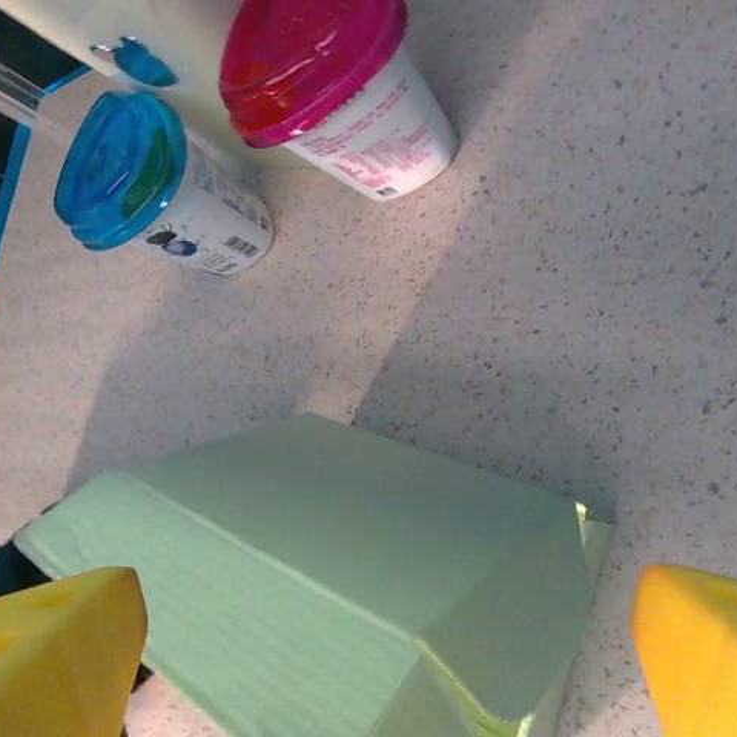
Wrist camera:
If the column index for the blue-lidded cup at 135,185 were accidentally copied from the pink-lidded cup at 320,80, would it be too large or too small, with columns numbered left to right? Too large.
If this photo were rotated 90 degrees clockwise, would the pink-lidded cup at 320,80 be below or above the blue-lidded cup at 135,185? Below.
